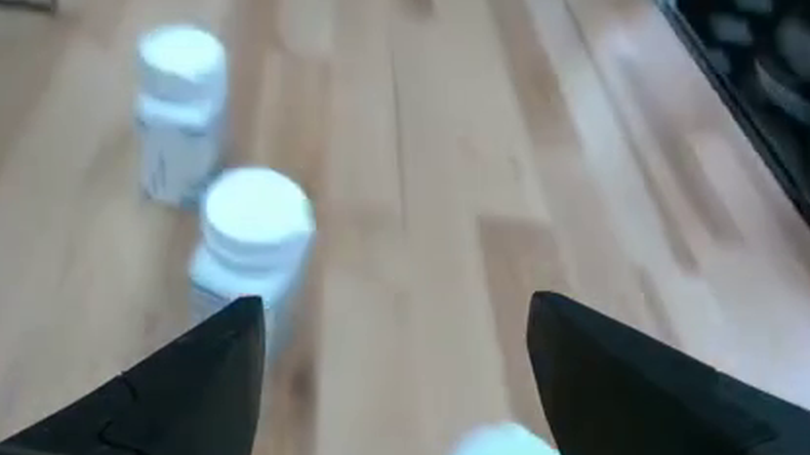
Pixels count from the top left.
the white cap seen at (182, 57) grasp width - 3.9 cm.
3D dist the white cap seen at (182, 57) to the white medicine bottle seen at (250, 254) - 11.6 cm.
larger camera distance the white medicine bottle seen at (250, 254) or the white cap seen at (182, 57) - The white cap.
